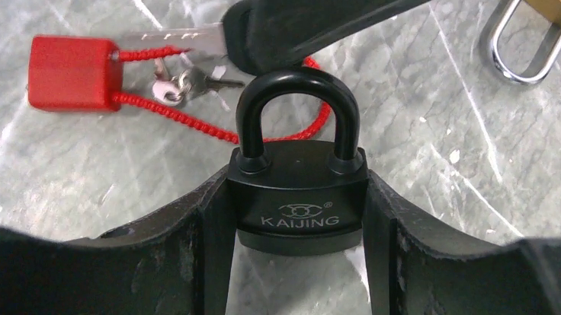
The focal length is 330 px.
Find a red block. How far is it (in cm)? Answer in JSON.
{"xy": [74, 71], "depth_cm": 14.3}
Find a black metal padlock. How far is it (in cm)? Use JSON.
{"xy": [296, 179], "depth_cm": 12.0}
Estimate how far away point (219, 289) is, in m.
0.11
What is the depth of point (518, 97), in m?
0.21
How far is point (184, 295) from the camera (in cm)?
7.8
